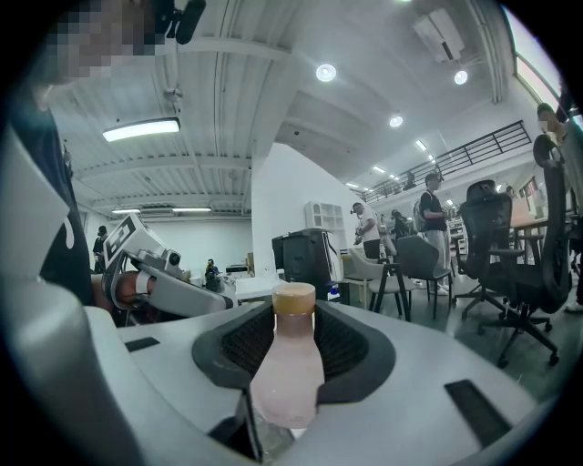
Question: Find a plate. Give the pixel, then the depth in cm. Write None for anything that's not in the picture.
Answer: None

